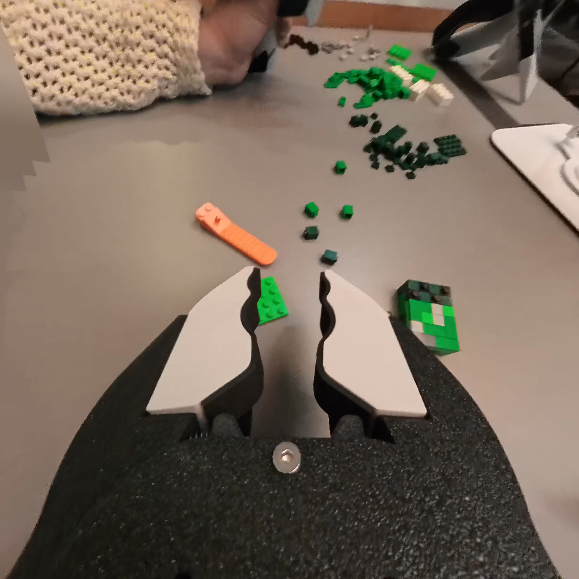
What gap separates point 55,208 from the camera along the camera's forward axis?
19.0 cm

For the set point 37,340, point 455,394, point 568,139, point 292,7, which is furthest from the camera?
point 568,139

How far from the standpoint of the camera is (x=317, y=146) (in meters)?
0.26

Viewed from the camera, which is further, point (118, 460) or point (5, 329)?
point (5, 329)

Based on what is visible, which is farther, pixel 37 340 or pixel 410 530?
pixel 37 340

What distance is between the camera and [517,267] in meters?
0.22

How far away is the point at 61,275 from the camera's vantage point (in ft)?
0.55

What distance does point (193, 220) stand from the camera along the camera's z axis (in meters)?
0.20

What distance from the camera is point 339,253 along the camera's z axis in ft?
0.67

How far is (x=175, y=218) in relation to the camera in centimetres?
19.9

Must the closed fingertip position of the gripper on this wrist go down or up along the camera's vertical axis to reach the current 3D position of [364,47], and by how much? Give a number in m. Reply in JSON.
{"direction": "up", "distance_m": 0.372}

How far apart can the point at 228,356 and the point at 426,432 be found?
0.184 ft

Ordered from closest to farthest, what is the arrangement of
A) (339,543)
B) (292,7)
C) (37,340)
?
(339,543) < (37,340) < (292,7)

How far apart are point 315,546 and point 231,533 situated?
14mm

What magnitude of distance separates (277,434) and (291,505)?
109mm

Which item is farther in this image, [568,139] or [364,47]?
[364,47]

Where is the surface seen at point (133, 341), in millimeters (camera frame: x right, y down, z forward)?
(-99, 33, 154)

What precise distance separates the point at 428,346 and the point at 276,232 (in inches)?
5.57

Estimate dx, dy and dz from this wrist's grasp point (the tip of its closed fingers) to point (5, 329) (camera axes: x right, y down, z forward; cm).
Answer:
(-17.4, 3.4, 0.5)

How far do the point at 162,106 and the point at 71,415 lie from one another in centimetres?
29.4

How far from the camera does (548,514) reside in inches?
5.50

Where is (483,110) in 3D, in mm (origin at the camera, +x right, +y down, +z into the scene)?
(272, -250, 339)

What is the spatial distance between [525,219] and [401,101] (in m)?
0.21

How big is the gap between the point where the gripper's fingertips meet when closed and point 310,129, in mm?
217

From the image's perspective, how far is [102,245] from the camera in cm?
18.1

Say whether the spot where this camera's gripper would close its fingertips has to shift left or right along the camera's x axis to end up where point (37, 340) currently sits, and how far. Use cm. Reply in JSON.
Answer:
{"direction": "left", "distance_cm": 15.3}

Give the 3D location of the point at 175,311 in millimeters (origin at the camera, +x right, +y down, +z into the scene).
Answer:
(-78, 15, 166)
